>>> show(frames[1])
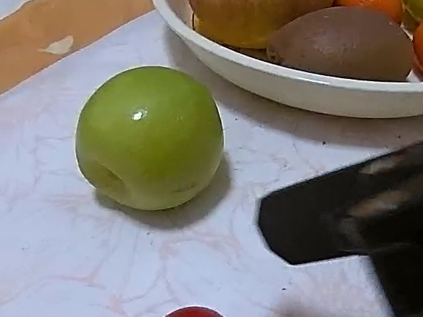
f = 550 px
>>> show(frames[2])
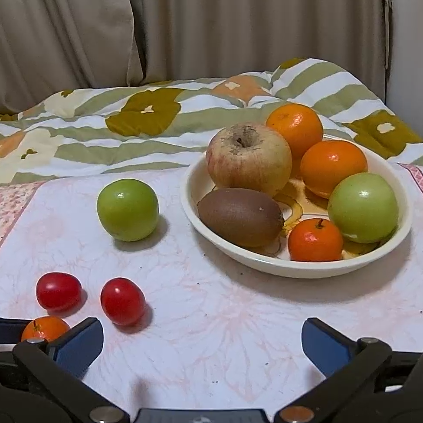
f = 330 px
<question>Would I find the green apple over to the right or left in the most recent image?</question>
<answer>left</answer>
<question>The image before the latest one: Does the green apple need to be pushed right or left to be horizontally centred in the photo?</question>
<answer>right</answer>
